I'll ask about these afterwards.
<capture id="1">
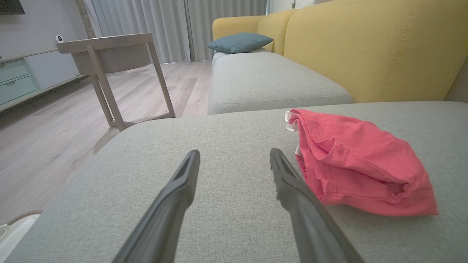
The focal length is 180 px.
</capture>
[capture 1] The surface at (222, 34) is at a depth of 2.55m.
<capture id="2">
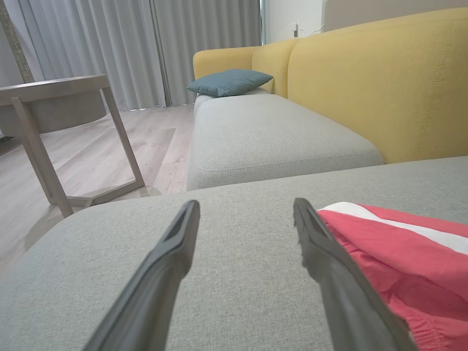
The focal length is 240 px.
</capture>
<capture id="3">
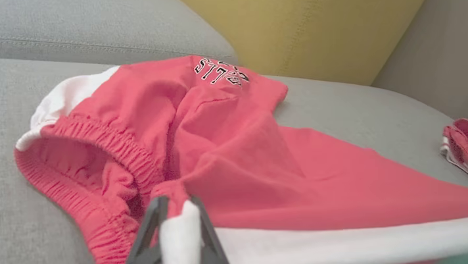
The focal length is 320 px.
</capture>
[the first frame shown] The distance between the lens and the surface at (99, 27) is 3.08m.
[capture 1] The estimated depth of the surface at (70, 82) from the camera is 2.43m.
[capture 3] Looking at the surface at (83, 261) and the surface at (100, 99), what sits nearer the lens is the surface at (83, 261).
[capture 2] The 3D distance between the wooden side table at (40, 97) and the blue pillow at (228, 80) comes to 1.14m.
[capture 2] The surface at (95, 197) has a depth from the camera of 1.16m.
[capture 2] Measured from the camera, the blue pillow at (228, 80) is 1.67m away.
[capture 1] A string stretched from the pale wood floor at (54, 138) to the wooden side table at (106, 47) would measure 0.89m.
